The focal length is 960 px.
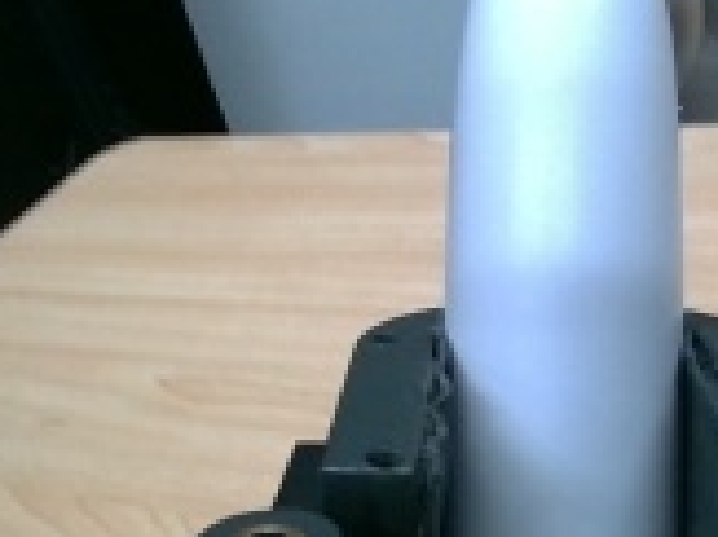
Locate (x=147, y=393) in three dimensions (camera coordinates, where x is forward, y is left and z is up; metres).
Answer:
(0.344, 0.073, -0.044)

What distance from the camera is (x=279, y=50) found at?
58.87 inches

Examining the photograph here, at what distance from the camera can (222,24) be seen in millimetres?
1507

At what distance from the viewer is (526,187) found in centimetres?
9.2

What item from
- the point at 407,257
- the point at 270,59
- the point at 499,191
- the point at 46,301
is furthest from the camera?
the point at 270,59

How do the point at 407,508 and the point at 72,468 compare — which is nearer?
the point at 407,508

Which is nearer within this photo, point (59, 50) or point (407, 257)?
point (407, 257)

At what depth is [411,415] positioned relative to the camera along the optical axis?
82 millimetres

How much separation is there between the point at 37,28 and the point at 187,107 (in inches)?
8.35

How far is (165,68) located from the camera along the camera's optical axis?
1368 mm

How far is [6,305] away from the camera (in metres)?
0.426

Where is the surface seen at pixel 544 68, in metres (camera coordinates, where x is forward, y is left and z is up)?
(0.094, -0.018, 0.020)

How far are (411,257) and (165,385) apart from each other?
10.3 centimetres

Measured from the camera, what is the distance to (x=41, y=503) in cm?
31.2

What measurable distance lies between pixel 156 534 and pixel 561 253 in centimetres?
22.5

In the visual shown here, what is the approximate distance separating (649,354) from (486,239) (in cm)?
1.9

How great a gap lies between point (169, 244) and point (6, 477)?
138 mm

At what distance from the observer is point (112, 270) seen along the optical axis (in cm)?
42.9

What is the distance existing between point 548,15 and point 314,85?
1.436m

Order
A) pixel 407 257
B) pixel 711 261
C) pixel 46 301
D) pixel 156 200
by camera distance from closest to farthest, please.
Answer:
pixel 711 261, pixel 407 257, pixel 46 301, pixel 156 200

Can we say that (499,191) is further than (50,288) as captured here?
No

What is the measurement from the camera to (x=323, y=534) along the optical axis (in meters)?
0.070

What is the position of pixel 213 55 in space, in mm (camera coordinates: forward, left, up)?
(1545, 218, 328)
